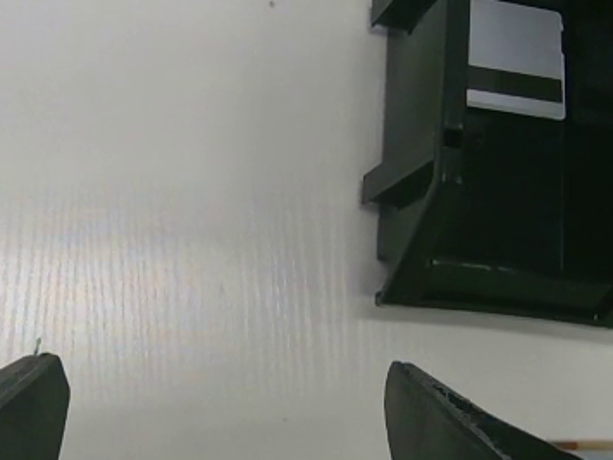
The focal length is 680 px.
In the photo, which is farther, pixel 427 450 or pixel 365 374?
pixel 365 374

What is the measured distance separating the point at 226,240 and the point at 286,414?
8.2 cm

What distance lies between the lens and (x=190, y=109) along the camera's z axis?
31.0 cm

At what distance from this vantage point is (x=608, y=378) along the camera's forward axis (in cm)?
34.5

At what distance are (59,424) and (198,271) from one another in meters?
0.16

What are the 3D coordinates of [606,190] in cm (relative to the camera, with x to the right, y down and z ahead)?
(13.9, -1.8, 33.0)

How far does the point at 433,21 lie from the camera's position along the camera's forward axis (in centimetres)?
28.1

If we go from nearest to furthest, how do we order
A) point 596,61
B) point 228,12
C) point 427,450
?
point 427,450 → point 228,12 → point 596,61

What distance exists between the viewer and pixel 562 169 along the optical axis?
0.36 m

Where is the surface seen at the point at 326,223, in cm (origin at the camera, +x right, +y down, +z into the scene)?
(0.9, -0.3, 31.8)

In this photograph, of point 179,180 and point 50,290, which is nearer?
point 50,290

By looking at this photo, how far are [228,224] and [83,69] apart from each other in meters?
0.09

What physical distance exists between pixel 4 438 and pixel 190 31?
0.809 feet

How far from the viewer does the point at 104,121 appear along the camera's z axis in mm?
297

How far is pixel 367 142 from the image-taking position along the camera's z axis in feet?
1.09

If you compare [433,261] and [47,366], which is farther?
[433,261]

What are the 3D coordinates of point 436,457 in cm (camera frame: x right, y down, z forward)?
(2.1, 3.7, 10.7)

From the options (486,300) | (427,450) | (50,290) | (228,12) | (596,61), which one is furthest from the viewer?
(596,61)

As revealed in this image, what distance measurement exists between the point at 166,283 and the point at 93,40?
114 mm

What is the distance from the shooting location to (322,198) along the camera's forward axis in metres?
0.32

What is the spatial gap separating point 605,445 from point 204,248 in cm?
22.0

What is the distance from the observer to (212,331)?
0.954ft

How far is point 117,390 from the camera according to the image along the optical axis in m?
0.27
